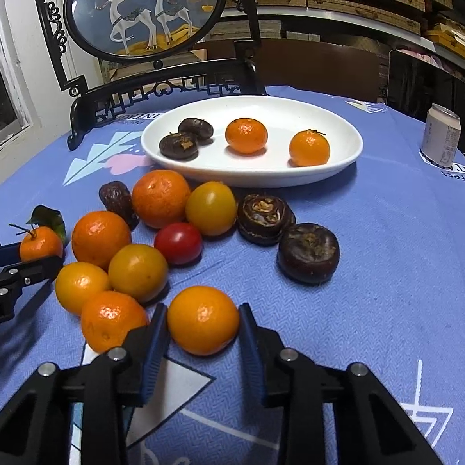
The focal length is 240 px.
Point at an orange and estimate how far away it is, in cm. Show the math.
Position in the image: (202, 318)
Endpoints: (177, 294), (227, 344)
Apparent size = √((227 − 177)² + (344 − 294)²) = 71 px
Actual size ≈ 3.4 cm
Distance from the camera = focal length × actual size / apparent size = 240 × 3.4 / 71 = 11.5 cm
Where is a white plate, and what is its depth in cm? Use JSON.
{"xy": [285, 117], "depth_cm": 30.1}
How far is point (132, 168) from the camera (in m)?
0.27
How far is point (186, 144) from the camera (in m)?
0.23
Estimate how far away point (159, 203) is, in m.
0.17
